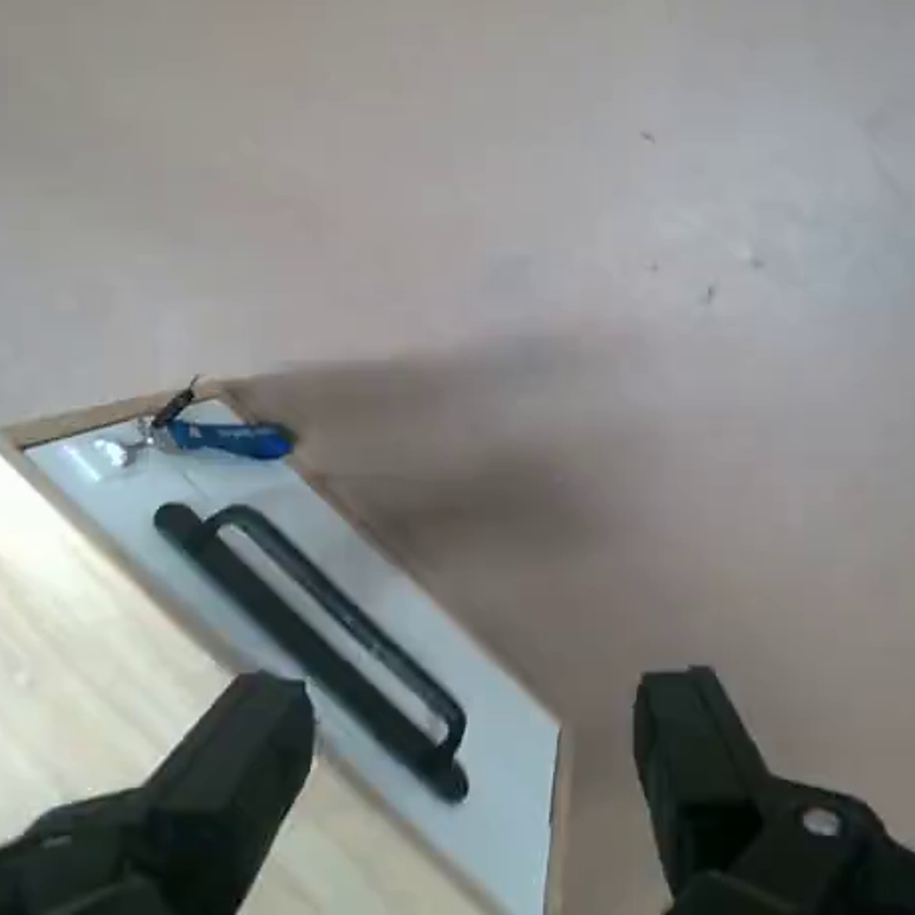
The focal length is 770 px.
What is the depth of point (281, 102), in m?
0.477
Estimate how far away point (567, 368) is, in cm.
49.3
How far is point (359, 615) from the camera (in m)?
0.367
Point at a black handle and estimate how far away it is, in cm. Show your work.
Location: (426, 756)
Edge pixels: (207, 519), (454, 755)
Size in the image = √((454 − 207)² + (755 − 519)²) = 342 px
Real size ≈ 16.6 cm
Depth = focal length × real size ÷ size in the image = 770 × 16.6 ÷ 342 = 37.4 cm
